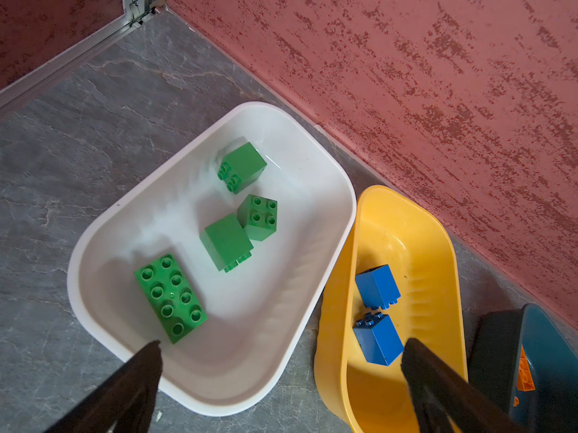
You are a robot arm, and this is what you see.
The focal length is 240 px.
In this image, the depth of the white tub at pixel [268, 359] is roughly 19.6 cm.
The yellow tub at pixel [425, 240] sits 35.1 cm from the camera.
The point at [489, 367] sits 33.4 cm from the camera.
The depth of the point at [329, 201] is 29.8 cm.
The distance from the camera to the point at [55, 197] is 20.4 cm.
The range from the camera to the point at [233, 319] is 23.6 cm.
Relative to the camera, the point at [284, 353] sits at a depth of 18.7 cm.
